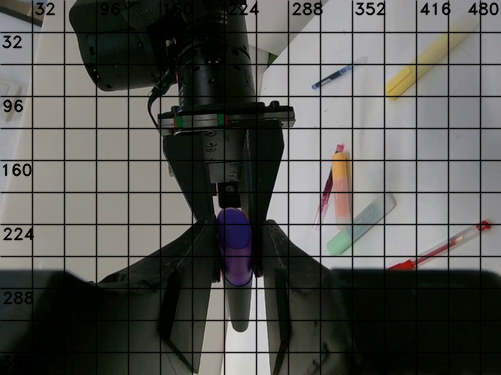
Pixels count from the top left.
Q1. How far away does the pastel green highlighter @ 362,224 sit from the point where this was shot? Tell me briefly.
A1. The camera is 39.5 cm from the pastel green highlighter @ 362,224.

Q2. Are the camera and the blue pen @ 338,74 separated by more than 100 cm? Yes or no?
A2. No

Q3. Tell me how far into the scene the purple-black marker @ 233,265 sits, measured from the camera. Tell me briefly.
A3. 14.8 cm, roughly.

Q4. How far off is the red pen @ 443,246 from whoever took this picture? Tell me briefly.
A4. Depth: 30.1 cm.

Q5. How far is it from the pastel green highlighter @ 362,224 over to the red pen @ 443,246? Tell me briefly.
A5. Estimated: 10.5 cm.

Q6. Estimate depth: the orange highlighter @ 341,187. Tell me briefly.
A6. The orange highlighter @ 341,187 sits about 45.1 cm away.

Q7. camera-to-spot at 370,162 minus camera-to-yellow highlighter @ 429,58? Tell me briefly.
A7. I'd say 5.9 cm.

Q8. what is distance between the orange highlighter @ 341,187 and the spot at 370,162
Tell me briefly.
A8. Best guess: 5.5 cm.

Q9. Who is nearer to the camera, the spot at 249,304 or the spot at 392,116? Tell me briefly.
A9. Going with the spot at 249,304.

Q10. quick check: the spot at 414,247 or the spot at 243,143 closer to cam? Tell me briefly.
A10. That's the spot at 243,143.

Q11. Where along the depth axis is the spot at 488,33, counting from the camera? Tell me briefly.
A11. 30.8 cm.

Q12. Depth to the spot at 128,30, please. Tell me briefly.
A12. The depth is 21.1 cm.

